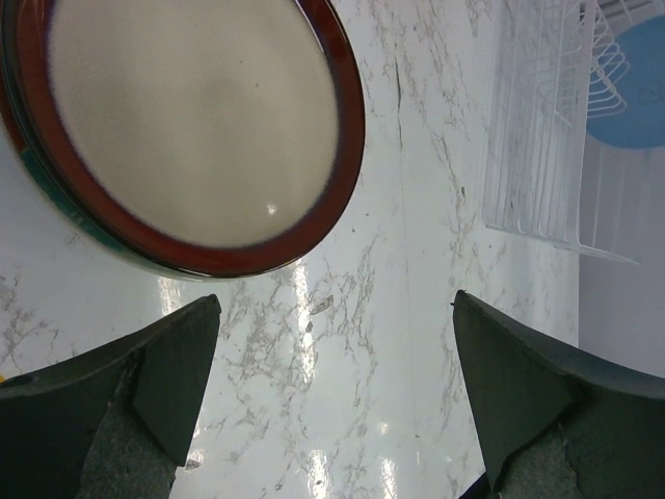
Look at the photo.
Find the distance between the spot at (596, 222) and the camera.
Looks like 79.1 centimeters.
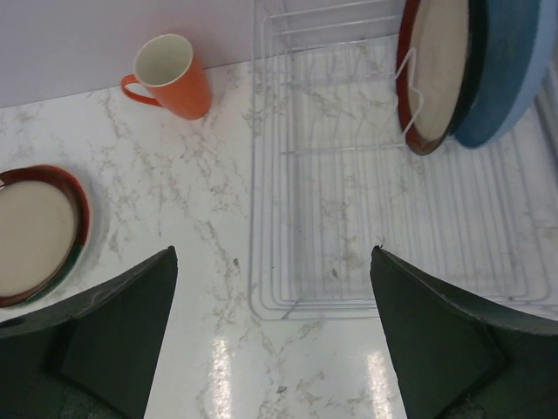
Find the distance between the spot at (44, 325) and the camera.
Looks like 7.2 centimeters.
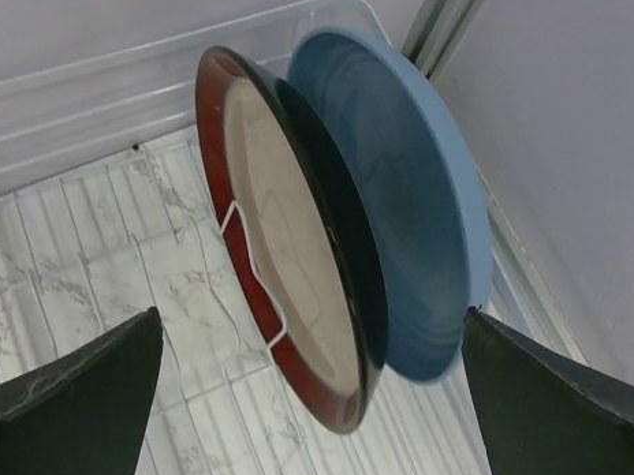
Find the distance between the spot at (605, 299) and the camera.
Looks like 39.3 centimeters.
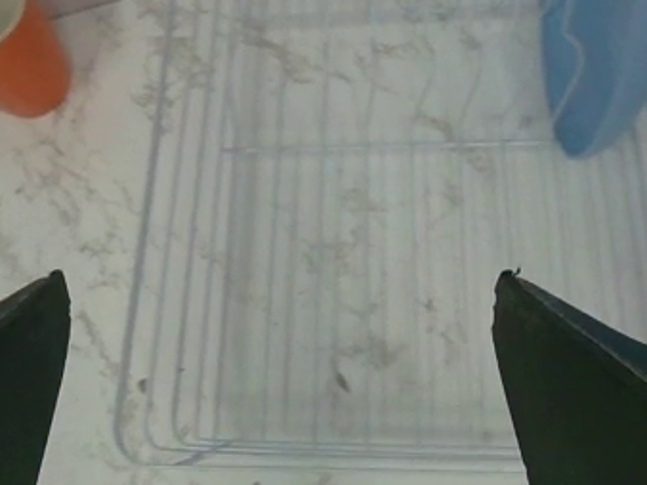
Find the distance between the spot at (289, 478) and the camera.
Looks like 46.0 centimeters.
